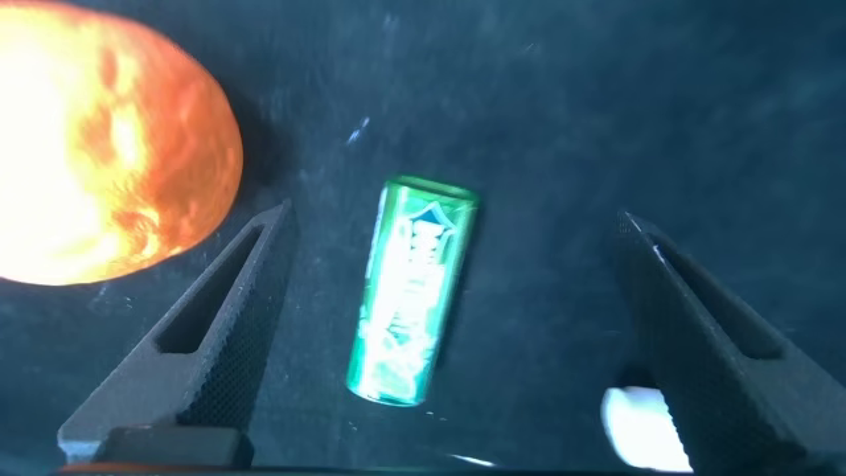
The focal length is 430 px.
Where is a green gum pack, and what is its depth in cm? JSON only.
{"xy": [411, 291], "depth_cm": 14.4}
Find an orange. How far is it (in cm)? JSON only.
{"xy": [107, 158], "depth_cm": 9.1}
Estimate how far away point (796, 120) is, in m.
0.13
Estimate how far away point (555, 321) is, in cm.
16.0
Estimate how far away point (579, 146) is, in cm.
13.9
